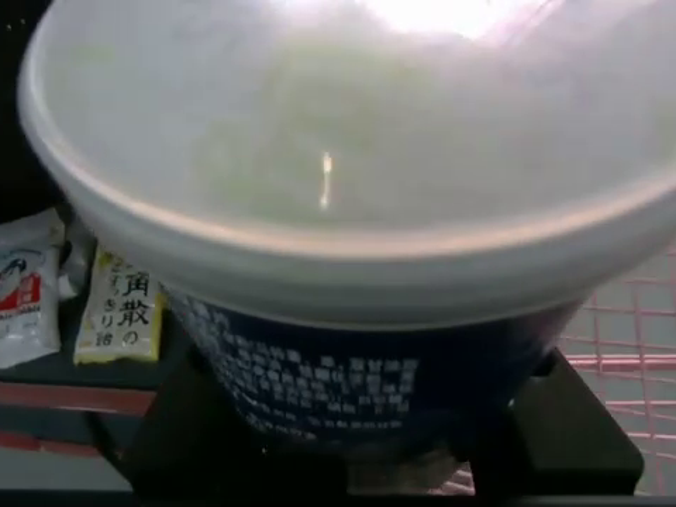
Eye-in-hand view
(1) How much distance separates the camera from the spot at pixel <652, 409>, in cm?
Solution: 79.4 centimeters.
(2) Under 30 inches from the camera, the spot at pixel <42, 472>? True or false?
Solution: False.
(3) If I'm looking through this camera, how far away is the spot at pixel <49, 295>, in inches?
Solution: 23.4 inches.
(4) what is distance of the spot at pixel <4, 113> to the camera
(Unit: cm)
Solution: 54.9 centimeters.
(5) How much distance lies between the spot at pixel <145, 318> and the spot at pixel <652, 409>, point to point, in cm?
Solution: 81.7 centimeters.
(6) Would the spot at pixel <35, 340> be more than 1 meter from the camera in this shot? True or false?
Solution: False.
